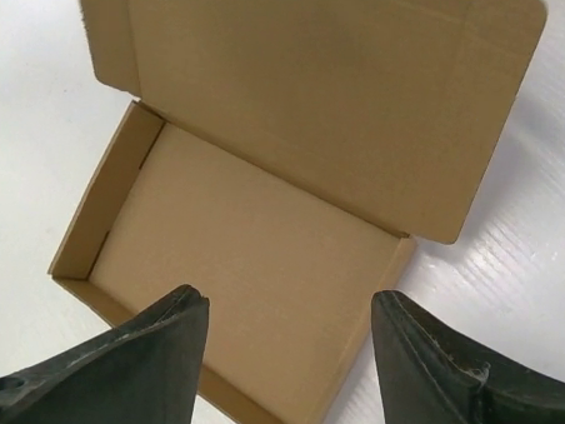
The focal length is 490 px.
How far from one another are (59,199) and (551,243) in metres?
0.337

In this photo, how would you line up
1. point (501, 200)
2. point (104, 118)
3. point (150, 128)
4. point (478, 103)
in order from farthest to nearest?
1. point (104, 118)
2. point (150, 128)
3. point (501, 200)
4. point (478, 103)

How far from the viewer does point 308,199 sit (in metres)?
0.299

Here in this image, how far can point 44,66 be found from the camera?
0.412 m

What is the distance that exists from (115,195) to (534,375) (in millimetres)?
308

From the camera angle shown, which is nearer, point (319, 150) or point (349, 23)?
point (349, 23)

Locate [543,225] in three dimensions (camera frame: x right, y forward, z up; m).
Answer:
(0.134, 0.248, -0.007)

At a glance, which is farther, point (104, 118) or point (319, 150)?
point (104, 118)

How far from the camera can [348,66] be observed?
0.224 metres

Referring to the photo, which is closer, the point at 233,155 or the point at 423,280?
the point at 423,280

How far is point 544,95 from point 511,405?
0.802 feet

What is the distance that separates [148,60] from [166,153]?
6.8 centimetres

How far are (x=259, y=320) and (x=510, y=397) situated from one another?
0.239 m

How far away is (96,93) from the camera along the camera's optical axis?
38.4 cm

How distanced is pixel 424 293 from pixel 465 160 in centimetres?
8.4

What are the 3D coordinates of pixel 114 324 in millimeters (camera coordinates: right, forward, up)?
(-106, 310, -71)

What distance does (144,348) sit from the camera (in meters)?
0.092

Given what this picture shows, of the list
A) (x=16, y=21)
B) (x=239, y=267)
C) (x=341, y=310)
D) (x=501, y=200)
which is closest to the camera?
(x=501, y=200)

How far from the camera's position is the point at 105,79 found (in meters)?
0.317

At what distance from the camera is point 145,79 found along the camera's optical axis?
1.012 ft

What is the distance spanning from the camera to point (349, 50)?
0.720ft

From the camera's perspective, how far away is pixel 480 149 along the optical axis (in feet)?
0.679

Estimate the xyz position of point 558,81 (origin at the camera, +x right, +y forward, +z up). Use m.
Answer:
(0.146, 0.258, 0.069)
